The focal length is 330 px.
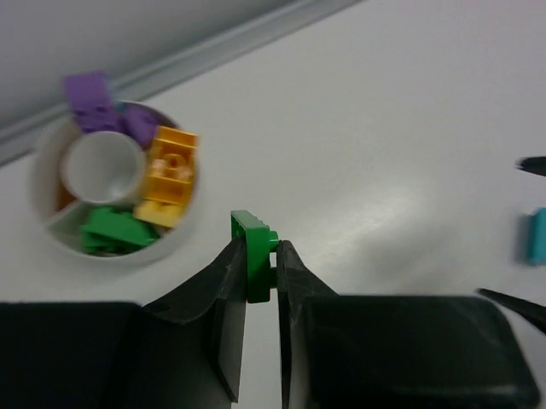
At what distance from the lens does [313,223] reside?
39.5 cm

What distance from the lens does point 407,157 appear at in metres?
0.423

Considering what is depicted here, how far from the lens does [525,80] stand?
1.525 feet

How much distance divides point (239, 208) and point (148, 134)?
0.464 ft

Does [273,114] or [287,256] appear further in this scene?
[273,114]

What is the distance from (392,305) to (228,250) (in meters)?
0.099

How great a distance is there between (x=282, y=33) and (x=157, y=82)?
0.184 m

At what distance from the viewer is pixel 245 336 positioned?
0.362 metres

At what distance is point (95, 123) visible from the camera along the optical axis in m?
0.272

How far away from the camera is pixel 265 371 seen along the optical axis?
1.165 ft

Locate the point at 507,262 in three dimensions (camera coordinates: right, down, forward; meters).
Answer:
(0.283, 0.065, 0.403)

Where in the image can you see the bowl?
(128, 257)

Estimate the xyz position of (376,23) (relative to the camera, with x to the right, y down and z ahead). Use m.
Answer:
(0.143, -0.262, 0.465)

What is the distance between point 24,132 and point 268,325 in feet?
1.260

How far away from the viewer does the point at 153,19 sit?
0.403 m

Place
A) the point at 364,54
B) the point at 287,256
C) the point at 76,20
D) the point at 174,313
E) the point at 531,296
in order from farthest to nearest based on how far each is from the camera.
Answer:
the point at 364,54
the point at 531,296
the point at 76,20
the point at 287,256
the point at 174,313

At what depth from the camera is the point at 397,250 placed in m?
0.395

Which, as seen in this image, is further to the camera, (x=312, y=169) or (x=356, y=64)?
(x=356, y=64)
